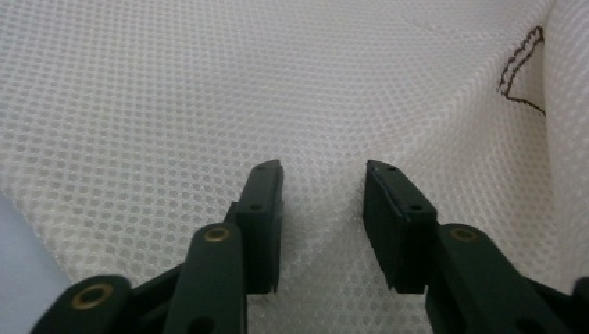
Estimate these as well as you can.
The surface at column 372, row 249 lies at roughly 9.7 centimeters from the camera.
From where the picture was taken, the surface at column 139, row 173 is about 9.9 centimeters away.
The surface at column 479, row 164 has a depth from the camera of 13.3 centimeters.
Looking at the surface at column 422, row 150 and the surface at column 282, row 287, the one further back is the surface at column 422, row 150.
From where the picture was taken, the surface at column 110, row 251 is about 8.7 centimeters away.
